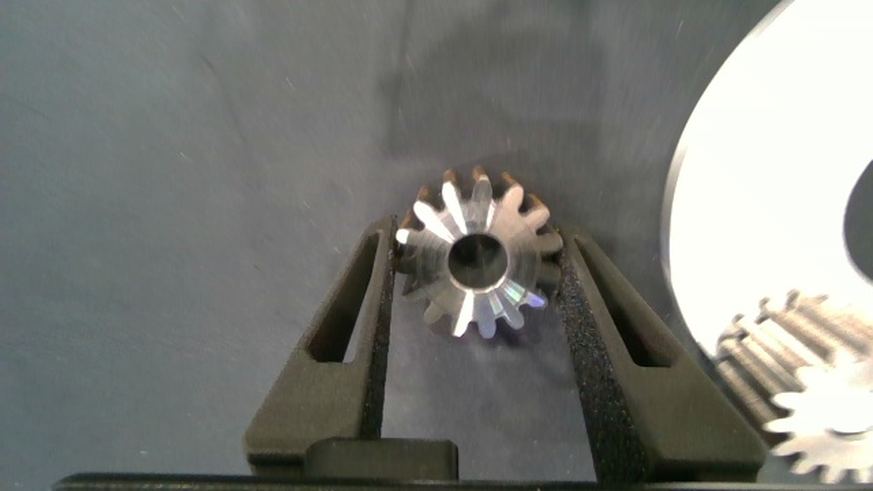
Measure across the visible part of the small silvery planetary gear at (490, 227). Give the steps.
Physical size ≈ 4.0 cm
Edge pixels: (449, 314), (513, 180)
Size in the image = √((513 - 449)² + (314 - 180)²) = 148 px
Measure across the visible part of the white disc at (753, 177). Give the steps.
Physical size ≈ 4.8 cm
Edge pixels: (670, 177), (858, 177)
Size in the image = 858 - 670 = 188 px
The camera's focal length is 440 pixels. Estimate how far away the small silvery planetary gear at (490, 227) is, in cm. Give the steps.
Depth = focal length × physical size / size in the image = 440 × 4.0 / 148 = 11.9 cm
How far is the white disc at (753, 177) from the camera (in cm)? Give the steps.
Depth = focal length × physical size / size in the image = 440 × 4.8 / 188 = 11.2 cm
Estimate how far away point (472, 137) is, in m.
0.125
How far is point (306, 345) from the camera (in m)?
0.079
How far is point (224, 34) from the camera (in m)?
0.122
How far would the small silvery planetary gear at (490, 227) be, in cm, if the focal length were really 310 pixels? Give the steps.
Depth = focal length × physical size / size in the image = 310 × 4.0 / 148 = 8.4 cm
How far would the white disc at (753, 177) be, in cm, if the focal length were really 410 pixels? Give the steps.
Depth = focal length × physical size / size in the image = 410 × 4.8 / 188 = 10.5 cm
